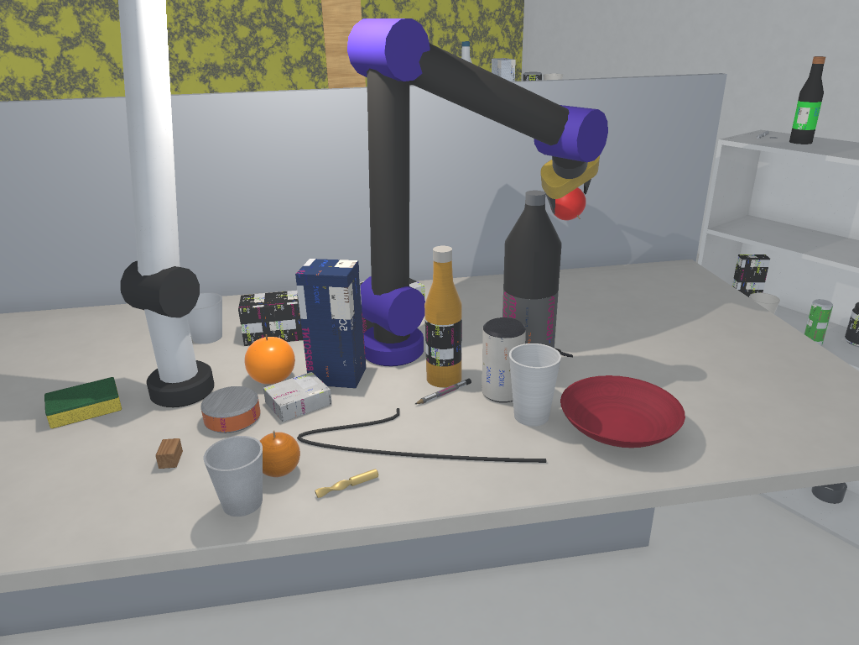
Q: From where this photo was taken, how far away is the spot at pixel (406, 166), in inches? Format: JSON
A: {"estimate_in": 41.0}
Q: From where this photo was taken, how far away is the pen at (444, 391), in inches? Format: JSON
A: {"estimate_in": 41.7}
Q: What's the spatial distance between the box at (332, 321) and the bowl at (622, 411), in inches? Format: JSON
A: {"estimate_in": 18.6}
